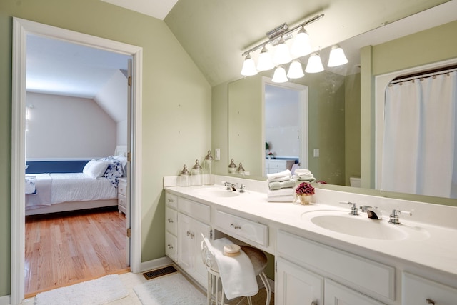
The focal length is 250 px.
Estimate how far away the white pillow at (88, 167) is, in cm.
543.8
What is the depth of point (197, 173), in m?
2.699
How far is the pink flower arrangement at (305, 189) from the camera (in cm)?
169.6
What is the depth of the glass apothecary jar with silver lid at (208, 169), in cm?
282.2
